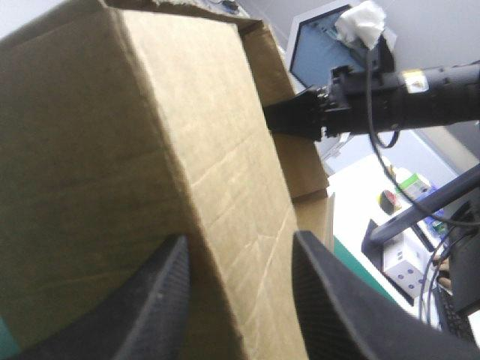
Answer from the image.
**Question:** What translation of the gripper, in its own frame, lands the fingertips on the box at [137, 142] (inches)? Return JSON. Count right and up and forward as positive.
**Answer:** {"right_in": -1.2, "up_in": 1.5, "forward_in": 0.2}

